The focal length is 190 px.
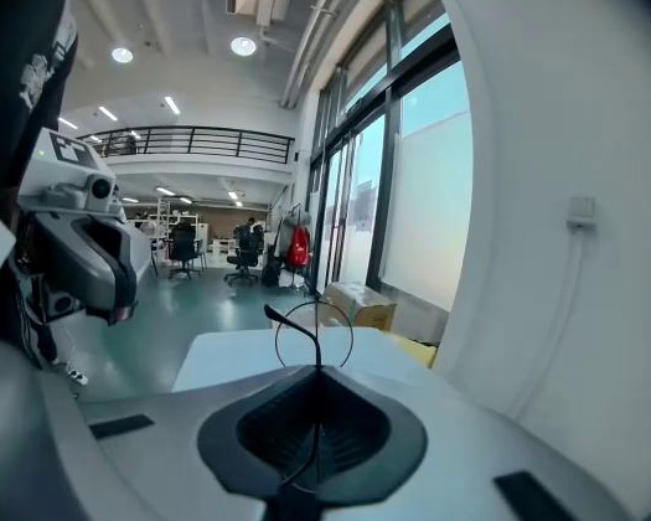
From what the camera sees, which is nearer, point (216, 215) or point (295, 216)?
point (295, 216)

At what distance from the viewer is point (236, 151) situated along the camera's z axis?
12.803 ft

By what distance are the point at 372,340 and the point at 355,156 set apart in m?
2.168

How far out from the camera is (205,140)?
3526mm

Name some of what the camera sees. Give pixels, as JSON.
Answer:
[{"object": "glasses", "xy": [313, 335]}]

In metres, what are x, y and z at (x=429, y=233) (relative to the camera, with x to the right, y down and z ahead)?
(0.696, -0.186, 1.161)

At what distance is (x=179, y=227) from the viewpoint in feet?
11.334

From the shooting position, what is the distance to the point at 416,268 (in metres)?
1.266

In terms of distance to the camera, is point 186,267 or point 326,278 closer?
point 326,278

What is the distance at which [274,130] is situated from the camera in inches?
160.45

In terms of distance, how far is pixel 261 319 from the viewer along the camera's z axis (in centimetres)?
219.4

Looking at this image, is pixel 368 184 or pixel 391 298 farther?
pixel 368 184

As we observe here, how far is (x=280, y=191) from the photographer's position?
5.312 metres

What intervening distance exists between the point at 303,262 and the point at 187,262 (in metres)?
2.843

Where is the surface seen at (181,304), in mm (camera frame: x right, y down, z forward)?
(-2022, 589, 2188)

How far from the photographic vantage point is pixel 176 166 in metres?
3.620

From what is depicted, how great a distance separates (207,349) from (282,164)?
4.784 metres

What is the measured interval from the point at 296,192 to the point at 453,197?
3281mm
